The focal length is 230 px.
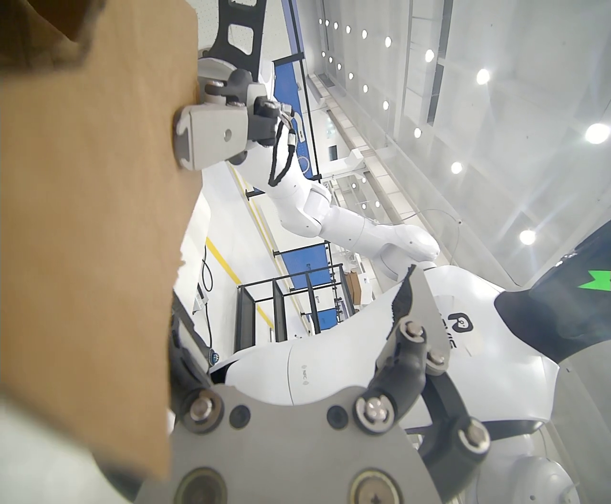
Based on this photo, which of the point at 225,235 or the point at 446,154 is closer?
the point at 225,235

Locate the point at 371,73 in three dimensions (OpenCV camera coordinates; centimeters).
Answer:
(181.7, -417.7, 503.8)

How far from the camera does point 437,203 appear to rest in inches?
173.32

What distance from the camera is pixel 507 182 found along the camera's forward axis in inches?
117.15

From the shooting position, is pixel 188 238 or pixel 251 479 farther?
pixel 188 238

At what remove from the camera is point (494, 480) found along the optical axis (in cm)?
28.6

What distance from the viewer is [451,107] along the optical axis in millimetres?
3434

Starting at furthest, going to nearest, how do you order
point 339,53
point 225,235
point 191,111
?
point 339,53 > point 225,235 > point 191,111

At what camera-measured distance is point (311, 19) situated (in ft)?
17.32

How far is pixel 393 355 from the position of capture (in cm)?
7.7

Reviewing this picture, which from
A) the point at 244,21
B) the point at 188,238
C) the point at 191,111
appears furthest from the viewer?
the point at 188,238

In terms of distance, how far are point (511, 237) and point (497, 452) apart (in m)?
4.13

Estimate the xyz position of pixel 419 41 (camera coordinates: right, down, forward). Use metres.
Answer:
(2.149, -3.620, 3.568)

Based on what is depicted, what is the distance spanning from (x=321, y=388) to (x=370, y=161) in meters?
6.21

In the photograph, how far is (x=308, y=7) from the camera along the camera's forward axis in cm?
512.2

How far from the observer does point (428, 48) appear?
11.362 ft

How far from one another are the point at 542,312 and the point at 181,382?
0.53 metres

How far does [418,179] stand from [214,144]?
557.5cm

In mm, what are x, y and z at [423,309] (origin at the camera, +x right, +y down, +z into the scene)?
(55, 23, 94)

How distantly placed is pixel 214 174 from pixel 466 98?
12.285ft

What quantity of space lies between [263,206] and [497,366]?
12.131 feet

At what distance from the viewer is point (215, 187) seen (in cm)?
239.1

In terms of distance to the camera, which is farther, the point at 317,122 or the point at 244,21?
the point at 317,122
